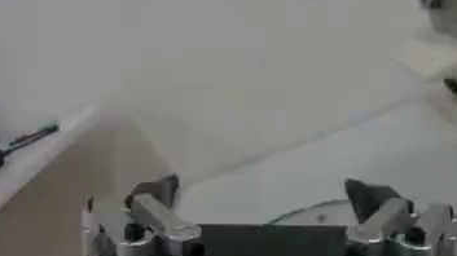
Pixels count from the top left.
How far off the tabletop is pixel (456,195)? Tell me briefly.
Its height is 0.0 cm.
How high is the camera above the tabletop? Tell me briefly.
It's 32.6 cm up.
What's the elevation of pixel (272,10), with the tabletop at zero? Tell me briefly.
It's 23.0 cm up.
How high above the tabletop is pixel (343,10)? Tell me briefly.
It's 18.4 cm up.
